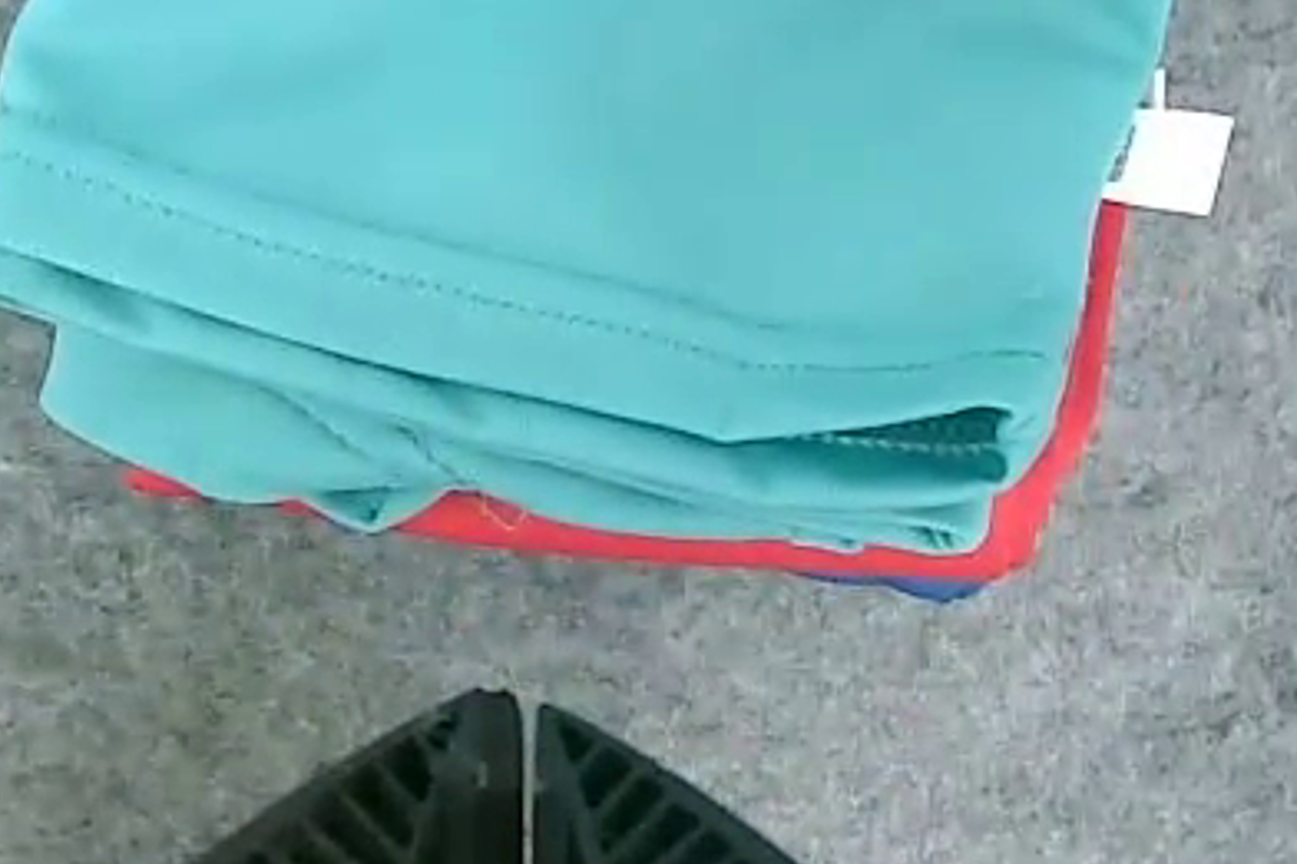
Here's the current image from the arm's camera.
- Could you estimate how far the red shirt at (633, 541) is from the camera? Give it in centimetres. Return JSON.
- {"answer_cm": 22.9}
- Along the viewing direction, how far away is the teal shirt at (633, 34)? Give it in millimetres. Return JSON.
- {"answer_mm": 191}
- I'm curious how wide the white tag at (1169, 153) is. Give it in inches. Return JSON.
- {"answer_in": 0.5}
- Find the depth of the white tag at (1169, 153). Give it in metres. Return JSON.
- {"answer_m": 0.193}
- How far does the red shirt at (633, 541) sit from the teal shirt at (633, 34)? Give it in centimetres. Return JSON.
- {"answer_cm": 7.6}
